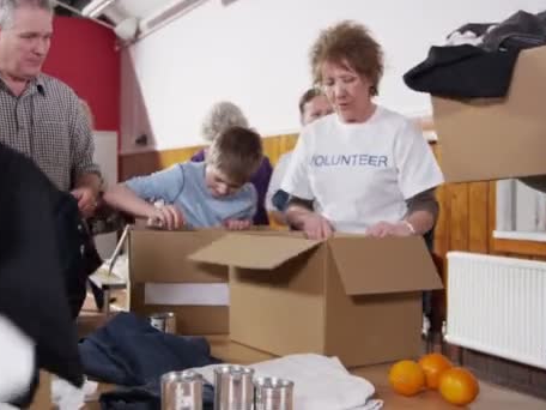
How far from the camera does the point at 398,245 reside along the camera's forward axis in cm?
143

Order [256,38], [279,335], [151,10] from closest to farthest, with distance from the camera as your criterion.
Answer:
[279,335]
[256,38]
[151,10]

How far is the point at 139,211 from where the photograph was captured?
1760 mm

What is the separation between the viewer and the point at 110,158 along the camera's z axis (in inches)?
313

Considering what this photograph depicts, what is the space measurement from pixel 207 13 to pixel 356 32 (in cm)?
459

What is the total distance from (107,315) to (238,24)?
4.33 metres

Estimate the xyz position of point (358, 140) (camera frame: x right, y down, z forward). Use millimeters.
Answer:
(225, -168, 1832)

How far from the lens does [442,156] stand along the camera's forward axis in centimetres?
152

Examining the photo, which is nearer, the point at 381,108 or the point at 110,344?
the point at 110,344

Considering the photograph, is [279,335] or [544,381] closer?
[279,335]

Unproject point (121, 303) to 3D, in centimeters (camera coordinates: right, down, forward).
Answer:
(-43, 28, 196)

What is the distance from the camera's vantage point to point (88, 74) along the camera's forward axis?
25.5 ft

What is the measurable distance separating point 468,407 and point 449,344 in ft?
8.45

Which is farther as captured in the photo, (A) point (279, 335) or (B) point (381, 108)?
(B) point (381, 108)

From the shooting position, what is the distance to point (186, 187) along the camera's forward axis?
2061mm

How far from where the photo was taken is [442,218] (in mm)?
3644

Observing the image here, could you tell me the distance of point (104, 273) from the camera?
2.14 meters

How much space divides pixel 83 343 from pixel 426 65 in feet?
2.83

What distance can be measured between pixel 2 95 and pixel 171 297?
2.33 feet

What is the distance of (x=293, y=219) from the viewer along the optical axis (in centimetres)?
181

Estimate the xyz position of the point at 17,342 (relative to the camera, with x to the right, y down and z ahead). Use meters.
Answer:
(-0.20, 0.10, 0.52)

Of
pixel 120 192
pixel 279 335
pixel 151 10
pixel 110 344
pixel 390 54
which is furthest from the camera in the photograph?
pixel 151 10

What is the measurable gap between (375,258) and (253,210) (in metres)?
0.80
